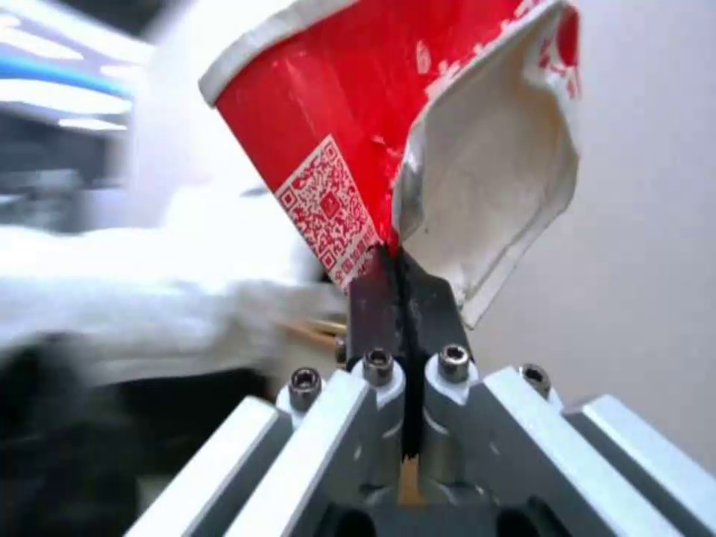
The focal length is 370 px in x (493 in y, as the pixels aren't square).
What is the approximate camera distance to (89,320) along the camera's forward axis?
0.784 metres

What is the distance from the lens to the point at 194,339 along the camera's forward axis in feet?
2.959

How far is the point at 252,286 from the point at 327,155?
0.892 meters

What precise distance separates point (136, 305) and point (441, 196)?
35.70 inches

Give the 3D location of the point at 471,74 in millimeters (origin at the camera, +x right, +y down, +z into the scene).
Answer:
(38, -49, 122)

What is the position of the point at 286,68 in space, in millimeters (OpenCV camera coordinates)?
(-23, -48, 117)

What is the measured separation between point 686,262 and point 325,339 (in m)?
0.803

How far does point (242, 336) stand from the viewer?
3.149 ft

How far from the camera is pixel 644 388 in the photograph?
0.781 metres

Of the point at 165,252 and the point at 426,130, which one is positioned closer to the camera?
the point at 426,130

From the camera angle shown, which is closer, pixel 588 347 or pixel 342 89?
pixel 342 89

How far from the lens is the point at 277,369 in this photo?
109.6 centimetres

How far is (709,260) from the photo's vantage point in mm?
720

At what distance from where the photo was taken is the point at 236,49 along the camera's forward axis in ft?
0.374

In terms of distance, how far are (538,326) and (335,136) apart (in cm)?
96.7

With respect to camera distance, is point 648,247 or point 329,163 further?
point 648,247

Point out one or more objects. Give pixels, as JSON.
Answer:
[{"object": "paper packet", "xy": [402, 142]}]

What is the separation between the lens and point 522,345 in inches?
38.47
